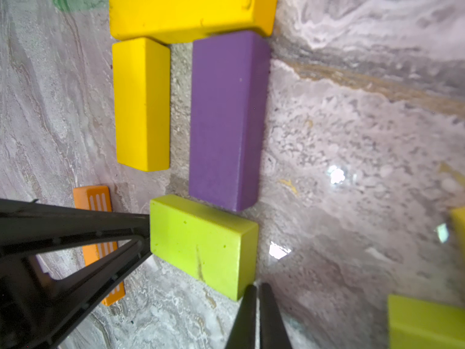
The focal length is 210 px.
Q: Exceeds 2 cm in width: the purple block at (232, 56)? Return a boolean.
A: True
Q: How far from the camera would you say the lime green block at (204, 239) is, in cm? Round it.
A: 9 cm
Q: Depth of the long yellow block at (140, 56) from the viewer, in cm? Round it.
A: 10 cm
